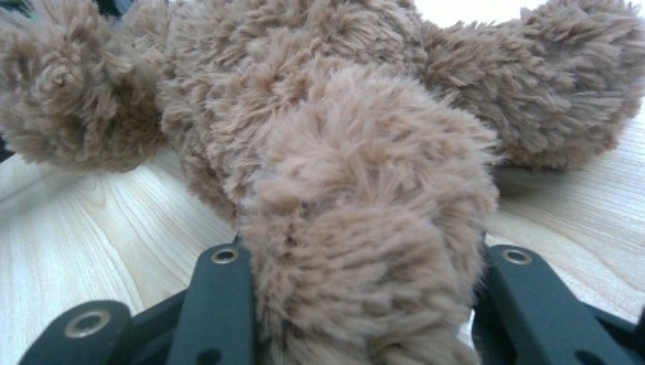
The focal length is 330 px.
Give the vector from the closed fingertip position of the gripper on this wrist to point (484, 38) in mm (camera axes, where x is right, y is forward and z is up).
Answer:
(51, 9, 62)

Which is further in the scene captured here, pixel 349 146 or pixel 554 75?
pixel 554 75

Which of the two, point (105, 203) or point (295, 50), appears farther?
point (105, 203)

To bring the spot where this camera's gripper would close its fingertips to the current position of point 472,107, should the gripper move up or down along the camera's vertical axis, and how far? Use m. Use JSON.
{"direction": "up", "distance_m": 0.040}

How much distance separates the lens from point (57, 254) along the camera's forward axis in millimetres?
260

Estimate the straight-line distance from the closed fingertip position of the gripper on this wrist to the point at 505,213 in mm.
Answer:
88

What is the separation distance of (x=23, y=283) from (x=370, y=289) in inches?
12.07

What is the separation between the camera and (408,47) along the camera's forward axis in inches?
4.61

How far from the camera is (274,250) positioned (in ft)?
0.221

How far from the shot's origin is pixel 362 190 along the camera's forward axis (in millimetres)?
69

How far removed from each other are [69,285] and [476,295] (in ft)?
0.876

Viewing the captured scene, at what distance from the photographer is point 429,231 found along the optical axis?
62 mm

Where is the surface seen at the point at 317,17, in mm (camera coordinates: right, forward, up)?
(-1, 102, 52)

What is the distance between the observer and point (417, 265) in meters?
0.061

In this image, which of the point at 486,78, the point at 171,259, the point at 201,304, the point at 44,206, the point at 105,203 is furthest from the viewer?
the point at 44,206

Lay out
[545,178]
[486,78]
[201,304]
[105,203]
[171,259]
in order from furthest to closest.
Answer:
[105,203] > [171,259] > [545,178] > [486,78] > [201,304]

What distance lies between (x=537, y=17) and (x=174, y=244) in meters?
0.226

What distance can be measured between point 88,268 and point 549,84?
0.291 m

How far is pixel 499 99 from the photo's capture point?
12.9 cm

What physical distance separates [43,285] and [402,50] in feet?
0.950

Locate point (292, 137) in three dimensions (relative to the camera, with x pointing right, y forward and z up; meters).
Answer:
(-0.007, 0.078, 0.011)

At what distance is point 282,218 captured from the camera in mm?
69

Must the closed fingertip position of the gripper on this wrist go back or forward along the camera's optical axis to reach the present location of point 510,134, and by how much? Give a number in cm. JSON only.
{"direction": "forward", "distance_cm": 2.6}

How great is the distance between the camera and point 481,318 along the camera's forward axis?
0.232ft

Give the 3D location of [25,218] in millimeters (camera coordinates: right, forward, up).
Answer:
(-293, 324, -34)

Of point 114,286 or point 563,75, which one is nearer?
point 563,75

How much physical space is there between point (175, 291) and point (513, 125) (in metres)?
0.194
